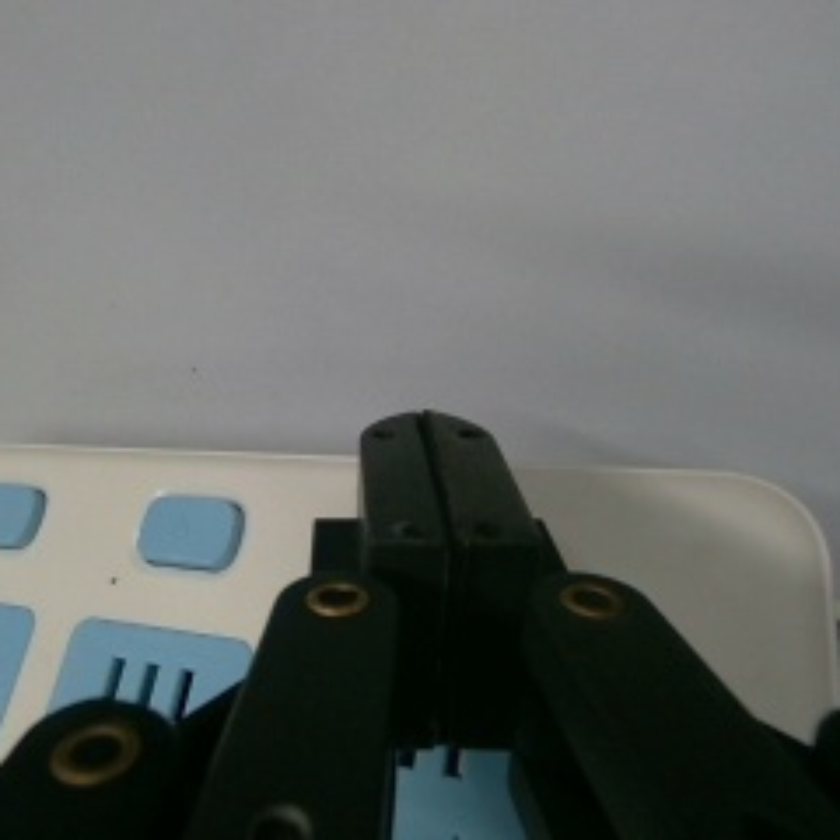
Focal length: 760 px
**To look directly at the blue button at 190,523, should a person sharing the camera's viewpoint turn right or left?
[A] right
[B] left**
[B] left

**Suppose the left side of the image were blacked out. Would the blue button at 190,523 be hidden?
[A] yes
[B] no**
[A] yes

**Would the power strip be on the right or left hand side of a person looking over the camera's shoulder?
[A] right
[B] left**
[B] left

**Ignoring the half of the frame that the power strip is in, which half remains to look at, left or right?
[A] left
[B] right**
[B] right

